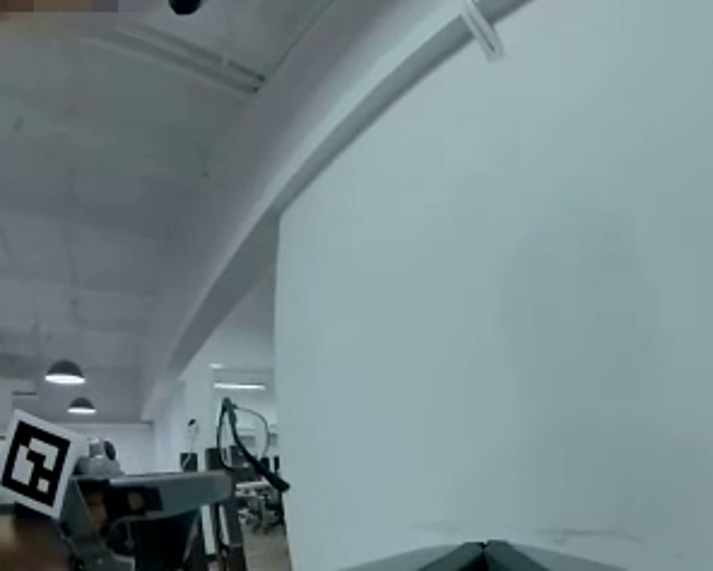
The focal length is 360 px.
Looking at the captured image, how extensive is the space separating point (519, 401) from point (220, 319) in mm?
2541

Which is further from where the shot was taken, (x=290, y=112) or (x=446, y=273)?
(x=290, y=112)

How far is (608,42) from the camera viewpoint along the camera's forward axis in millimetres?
514

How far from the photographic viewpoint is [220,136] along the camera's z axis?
3.12 metres

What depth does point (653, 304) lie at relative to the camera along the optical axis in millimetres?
362

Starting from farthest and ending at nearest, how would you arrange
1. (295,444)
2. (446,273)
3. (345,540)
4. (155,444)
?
(155,444) > (295,444) > (345,540) > (446,273)

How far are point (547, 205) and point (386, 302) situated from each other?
0.42 meters

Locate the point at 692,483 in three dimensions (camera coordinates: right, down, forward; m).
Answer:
(0.377, 0.222, 0.257)

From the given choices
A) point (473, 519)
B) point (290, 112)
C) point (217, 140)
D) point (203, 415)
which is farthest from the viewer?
point (203, 415)

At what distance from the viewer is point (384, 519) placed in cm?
70.6

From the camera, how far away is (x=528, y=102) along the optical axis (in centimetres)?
63.4

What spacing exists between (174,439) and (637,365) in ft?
16.21

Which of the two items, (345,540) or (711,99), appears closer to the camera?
(711,99)

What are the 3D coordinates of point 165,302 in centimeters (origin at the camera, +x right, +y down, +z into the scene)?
(-216.9, 13.0, 423.2)

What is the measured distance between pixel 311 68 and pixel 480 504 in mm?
1932

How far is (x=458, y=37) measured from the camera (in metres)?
0.85

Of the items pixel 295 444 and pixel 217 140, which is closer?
pixel 295 444

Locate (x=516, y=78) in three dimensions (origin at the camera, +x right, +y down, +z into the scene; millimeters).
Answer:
(295, -443, 677)

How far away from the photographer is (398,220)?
34.61 inches

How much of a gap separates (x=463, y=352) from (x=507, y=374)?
10.3 cm

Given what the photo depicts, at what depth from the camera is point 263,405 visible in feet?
16.08

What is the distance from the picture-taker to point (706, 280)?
0.31 m

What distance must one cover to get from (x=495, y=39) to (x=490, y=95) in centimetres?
16.6
